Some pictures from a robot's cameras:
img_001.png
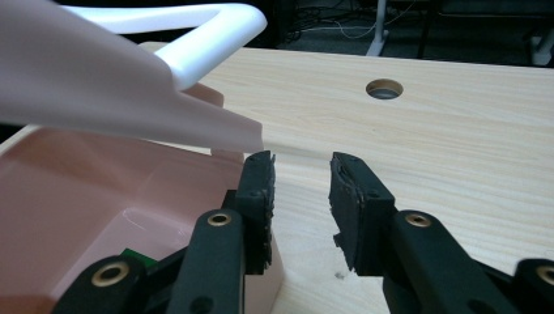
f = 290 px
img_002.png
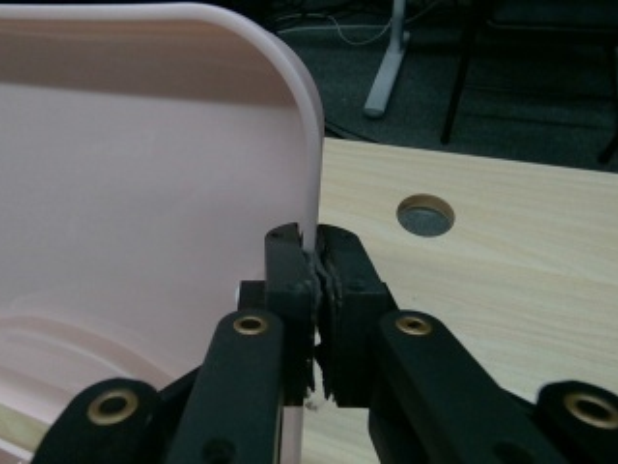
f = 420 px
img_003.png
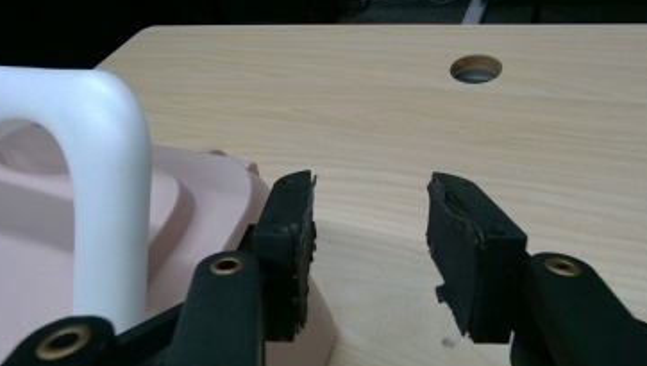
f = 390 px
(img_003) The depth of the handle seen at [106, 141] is 0.096 metres.
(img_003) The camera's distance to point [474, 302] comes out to 0.073 metres.
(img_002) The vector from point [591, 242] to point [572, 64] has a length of 1.492 metres.
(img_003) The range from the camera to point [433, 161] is 0.318 metres.
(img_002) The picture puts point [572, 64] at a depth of 1.540 metres.
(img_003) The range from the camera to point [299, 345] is 0.203 metres.
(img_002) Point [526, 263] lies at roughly 0.347 metres from the camera.
